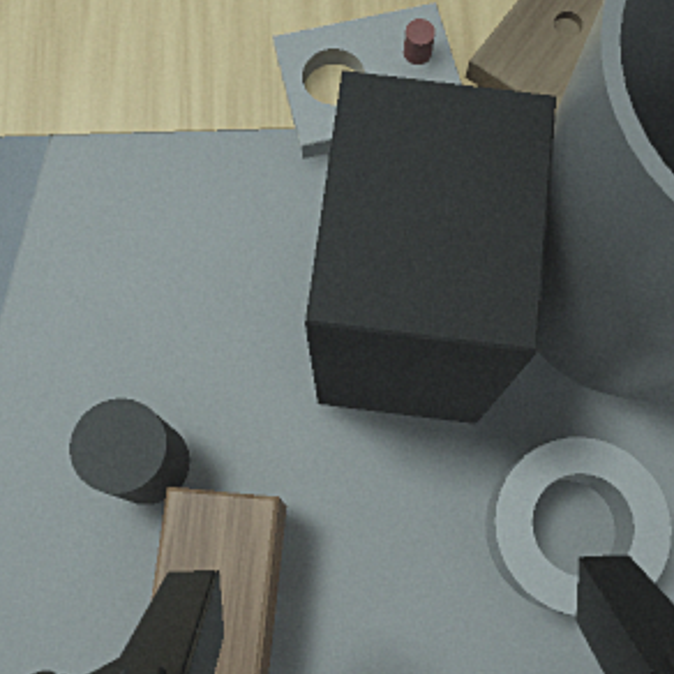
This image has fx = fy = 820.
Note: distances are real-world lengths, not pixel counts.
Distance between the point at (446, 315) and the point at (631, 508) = 4.2 in
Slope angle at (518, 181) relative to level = 0°
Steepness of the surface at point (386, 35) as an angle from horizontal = 0°
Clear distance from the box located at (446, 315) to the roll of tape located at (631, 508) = 0.7 in
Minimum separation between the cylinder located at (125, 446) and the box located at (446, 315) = 1.8 in
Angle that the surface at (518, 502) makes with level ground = 0°
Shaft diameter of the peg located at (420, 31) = 0.4 in
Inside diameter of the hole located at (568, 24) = 0.4 in
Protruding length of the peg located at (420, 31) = 0.5 in
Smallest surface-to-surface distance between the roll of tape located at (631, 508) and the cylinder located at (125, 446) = 4.0 in
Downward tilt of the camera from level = 74°
